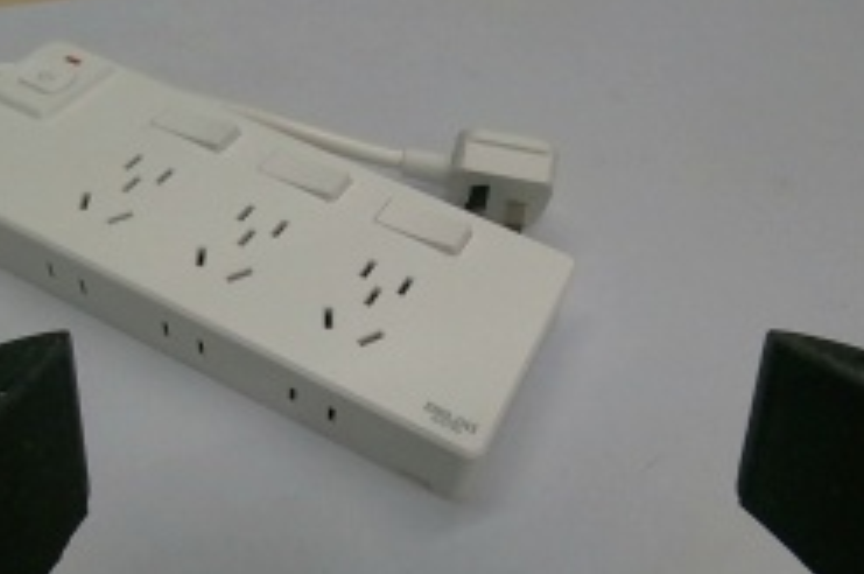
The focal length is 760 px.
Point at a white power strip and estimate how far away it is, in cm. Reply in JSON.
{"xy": [278, 264], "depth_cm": 22.9}
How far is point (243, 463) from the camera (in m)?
0.214
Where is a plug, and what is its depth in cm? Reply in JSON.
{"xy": [501, 176], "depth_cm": 25.4}
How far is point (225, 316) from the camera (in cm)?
21.5
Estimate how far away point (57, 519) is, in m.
0.089
